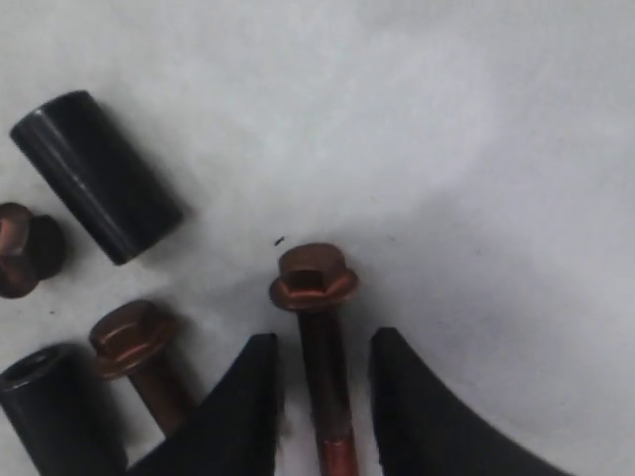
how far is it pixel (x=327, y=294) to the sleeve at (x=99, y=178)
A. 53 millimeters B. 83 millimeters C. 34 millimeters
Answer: A
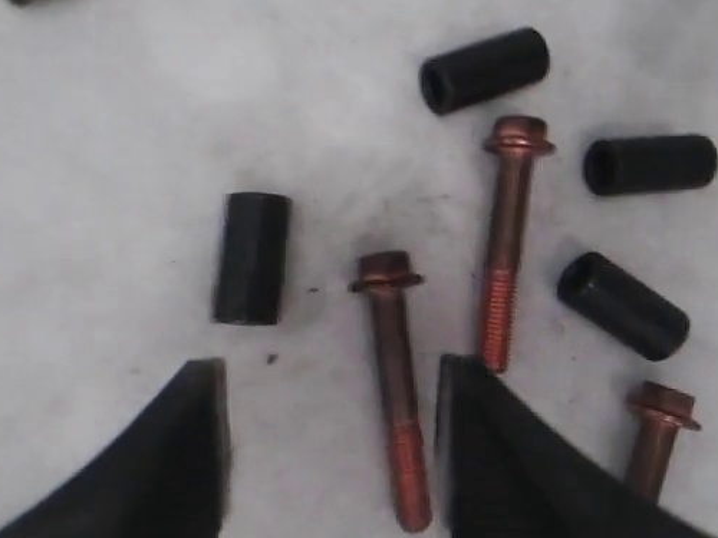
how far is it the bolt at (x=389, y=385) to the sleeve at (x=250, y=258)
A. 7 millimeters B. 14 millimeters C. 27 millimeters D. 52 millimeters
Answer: D
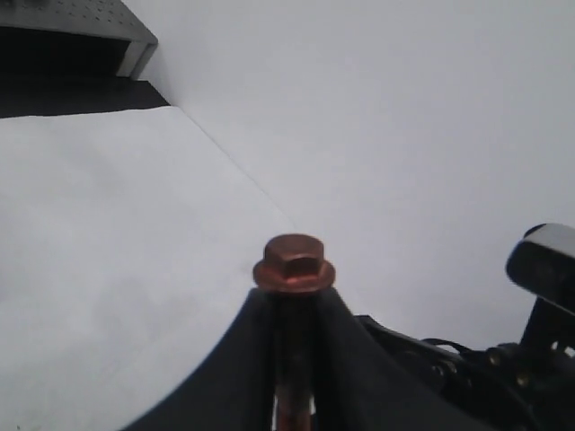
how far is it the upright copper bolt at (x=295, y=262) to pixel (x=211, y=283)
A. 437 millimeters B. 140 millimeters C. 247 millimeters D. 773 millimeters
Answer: A
